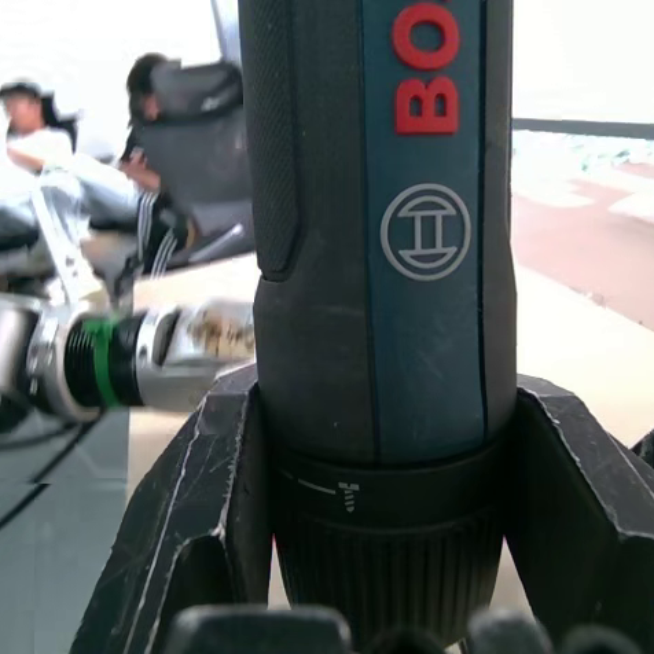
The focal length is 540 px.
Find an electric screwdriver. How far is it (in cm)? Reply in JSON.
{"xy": [377, 94], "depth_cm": 6.0}
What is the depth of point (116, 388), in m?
0.294
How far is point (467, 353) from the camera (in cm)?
6.7
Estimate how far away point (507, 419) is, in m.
0.075
